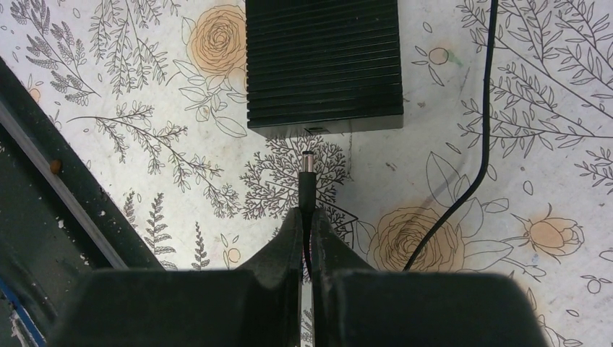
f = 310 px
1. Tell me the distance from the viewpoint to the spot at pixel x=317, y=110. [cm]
12.7
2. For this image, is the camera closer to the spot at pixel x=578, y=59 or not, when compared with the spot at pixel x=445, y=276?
No
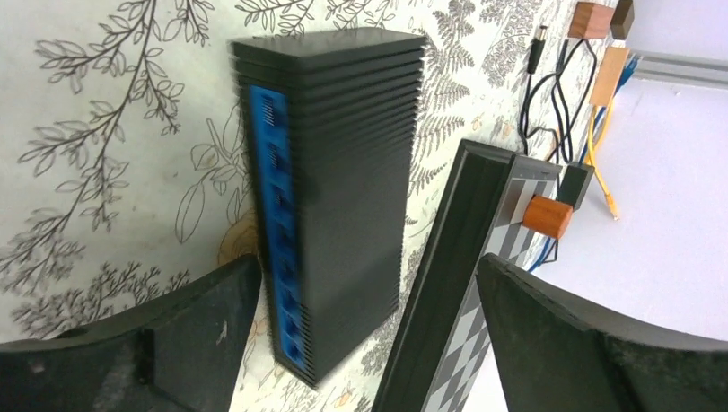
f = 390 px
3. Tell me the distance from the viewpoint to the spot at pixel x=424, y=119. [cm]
21.6
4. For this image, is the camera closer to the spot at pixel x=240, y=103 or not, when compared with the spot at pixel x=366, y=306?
Yes
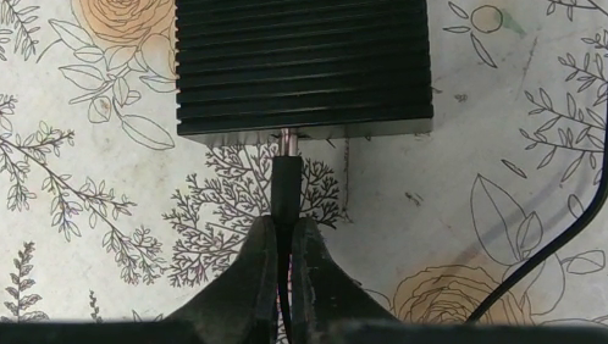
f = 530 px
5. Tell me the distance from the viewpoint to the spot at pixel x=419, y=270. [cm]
15.1
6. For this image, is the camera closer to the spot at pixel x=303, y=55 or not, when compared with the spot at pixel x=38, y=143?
Yes
